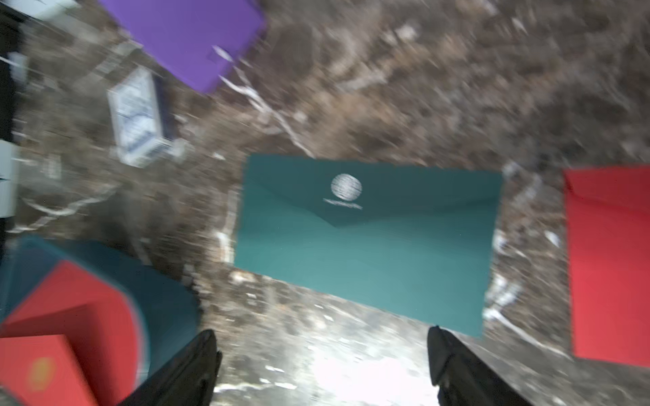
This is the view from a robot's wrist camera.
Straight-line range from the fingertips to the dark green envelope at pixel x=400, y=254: 10.8 cm.
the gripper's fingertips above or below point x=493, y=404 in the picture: Above.
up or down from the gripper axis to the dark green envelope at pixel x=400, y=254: Down.
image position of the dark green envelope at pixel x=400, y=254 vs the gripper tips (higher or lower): Higher.
